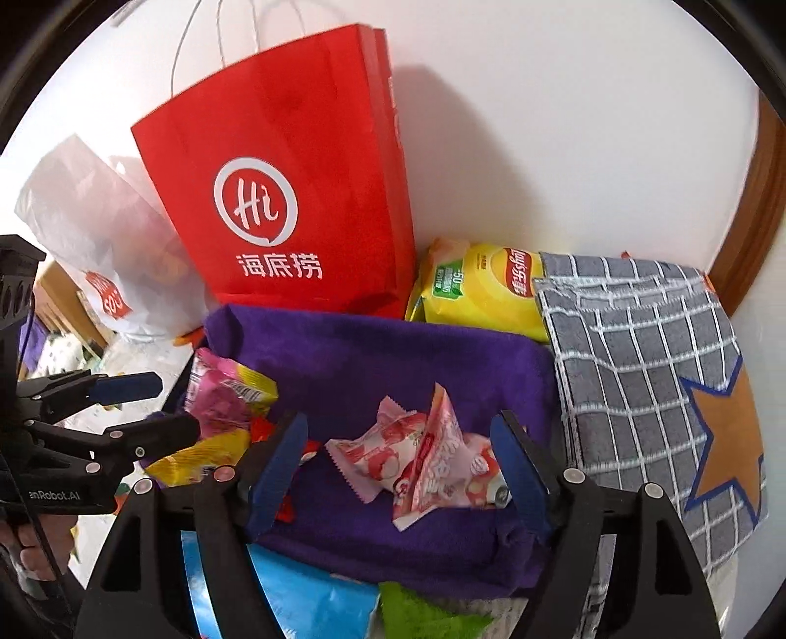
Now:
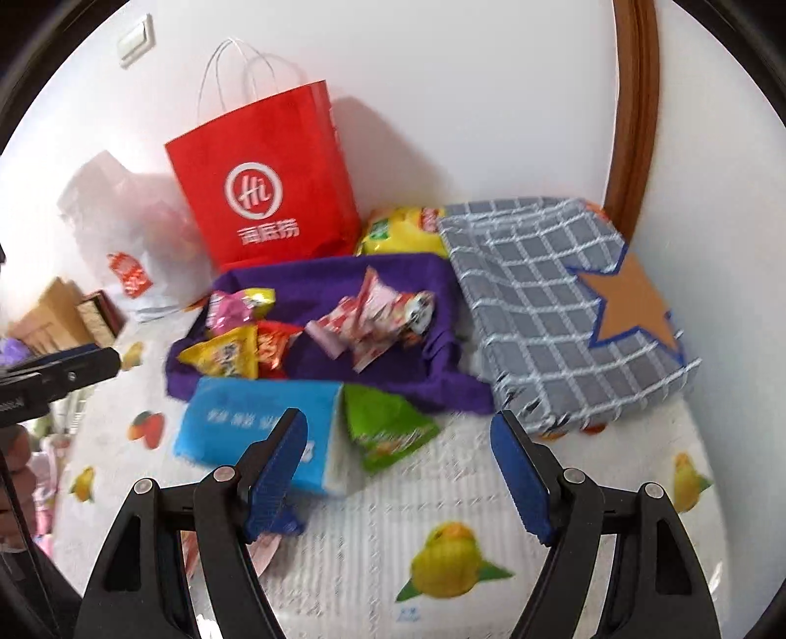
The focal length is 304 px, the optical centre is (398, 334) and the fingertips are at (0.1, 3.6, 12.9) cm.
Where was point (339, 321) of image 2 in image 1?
[378, 459]
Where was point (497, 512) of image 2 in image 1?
out of view
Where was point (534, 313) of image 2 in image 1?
[643, 465]
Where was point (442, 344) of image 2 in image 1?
[527, 538]
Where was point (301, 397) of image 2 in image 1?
[319, 611]
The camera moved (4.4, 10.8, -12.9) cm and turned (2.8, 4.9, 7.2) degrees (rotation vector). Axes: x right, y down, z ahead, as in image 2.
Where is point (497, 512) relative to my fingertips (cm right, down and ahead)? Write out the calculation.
Match in image 1: out of view, so can't triangulate
Depth ≈ 20.1 cm
Right of the camera ≈ 7.8 cm
Down from the camera ≈ 14.1 cm
From the fingertips = (right, down, depth) - fingertips = (7.8, 14.1, 20.1) - (0.1, 3.6, 12.9) = (7.7, 10.5, 7.2) cm
Between the fingers? no
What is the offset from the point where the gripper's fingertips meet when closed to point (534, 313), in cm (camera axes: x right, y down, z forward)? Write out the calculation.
Match in image 1: (643, 465)
Lens distortion: too large to triangulate
Depth ≈ 30.1 cm
Right of the camera ≈ 14.4 cm
Down from the camera ≈ -2.2 cm
From the fingertips = (right, down, depth) - fingertips = (14.4, -2.2, 30.1) - (0.1, 3.6, 12.9) = (14.3, -5.8, 17.2) cm
Between the fingers? no
